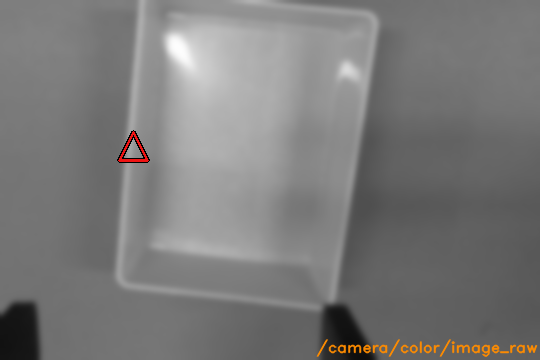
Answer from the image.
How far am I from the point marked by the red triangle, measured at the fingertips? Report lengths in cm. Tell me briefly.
It measures 37.6 centimeters.
